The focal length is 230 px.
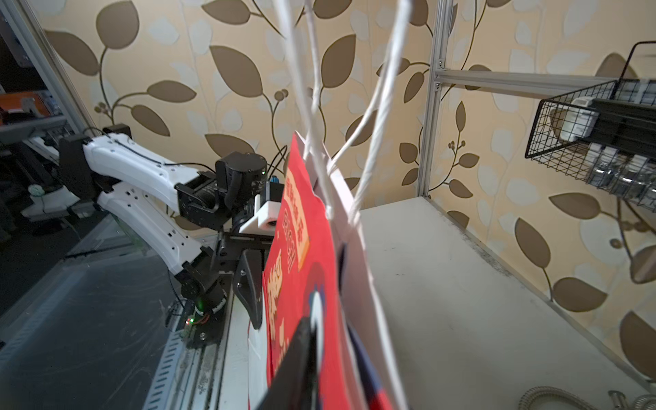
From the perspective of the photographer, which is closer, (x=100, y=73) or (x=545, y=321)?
(x=545, y=321)

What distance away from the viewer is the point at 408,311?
51.8cm

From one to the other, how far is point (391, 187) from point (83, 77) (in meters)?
0.965

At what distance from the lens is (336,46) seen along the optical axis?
673 millimetres

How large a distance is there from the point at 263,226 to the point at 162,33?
24.56 inches

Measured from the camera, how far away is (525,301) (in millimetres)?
508

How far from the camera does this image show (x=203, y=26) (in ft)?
1.930

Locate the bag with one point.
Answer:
(301,284)

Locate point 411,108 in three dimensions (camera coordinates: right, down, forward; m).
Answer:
(0.272, -0.302, 0.803)

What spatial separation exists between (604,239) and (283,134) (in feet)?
2.560

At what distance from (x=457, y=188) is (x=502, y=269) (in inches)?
9.77

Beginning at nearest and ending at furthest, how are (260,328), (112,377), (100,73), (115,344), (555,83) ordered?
(260,328) → (555,83) → (112,377) → (115,344) → (100,73)

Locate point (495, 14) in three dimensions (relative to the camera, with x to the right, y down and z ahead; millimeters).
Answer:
(375, -403, 532)

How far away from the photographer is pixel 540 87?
0.447 metres

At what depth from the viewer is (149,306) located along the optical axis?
598 millimetres

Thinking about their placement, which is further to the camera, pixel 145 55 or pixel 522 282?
pixel 145 55

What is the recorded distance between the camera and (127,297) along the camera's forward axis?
62.8cm

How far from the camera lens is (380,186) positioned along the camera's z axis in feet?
3.012
